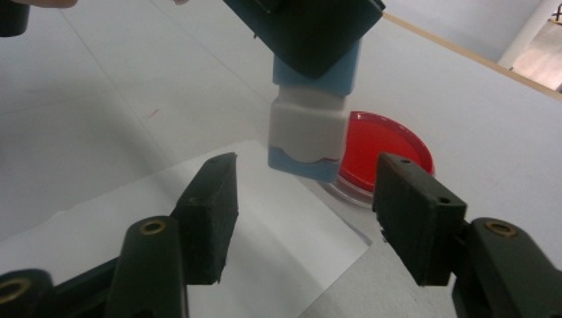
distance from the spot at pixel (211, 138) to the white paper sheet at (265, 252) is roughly 8.6 centimeters
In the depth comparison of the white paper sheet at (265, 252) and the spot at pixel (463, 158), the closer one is the white paper sheet at (265, 252).
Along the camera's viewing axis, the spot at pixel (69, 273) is 11.9 centimeters out.
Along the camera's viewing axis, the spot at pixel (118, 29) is 27.6 centimeters out.
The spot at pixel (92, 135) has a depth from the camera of 17.5 centimeters.
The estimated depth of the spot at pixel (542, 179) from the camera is 21.4 centimeters.
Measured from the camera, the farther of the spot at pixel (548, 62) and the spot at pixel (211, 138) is the spot at pixel (548, 62).
